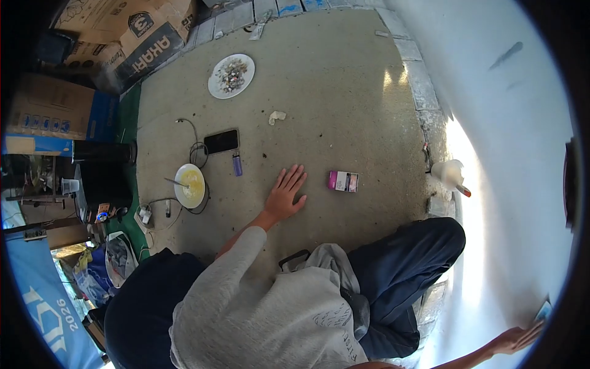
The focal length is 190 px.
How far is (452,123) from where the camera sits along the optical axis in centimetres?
43.8

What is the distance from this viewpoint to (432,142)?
49.1 centimetres

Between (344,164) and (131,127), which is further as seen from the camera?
(131,127)

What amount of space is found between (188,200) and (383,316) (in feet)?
2.658

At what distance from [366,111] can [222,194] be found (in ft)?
1.836

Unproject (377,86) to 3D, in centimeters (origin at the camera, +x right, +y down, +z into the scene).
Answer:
(29.2, -33.1, 51.6)

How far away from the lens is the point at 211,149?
1889mm

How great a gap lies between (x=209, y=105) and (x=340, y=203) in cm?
58.7

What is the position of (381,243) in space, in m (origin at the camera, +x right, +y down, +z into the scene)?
(0.230, 0.146, 0.420)

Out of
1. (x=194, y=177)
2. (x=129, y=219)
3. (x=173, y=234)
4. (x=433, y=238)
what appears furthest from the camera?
(x=129, y=219)

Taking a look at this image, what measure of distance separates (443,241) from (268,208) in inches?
19.48

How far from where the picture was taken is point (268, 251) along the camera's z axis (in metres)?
0.623

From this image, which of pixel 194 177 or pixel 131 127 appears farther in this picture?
pixel 131 127

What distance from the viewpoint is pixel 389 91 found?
1.679ft

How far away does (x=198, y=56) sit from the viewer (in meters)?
0.637

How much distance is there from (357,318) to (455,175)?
495 mm

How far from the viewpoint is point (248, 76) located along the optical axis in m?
0.588

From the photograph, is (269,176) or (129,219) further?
(129,219)

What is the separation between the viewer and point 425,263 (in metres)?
0.339

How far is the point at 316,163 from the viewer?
573 millimetres

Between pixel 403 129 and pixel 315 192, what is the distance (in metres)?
0.359

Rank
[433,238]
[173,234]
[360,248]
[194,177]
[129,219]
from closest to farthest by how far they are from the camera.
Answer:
[433,238]
[360,248]
[194,177]
[173,234]
[129,219]

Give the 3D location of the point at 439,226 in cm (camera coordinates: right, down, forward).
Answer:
(36.2, 9.9, 34.4)
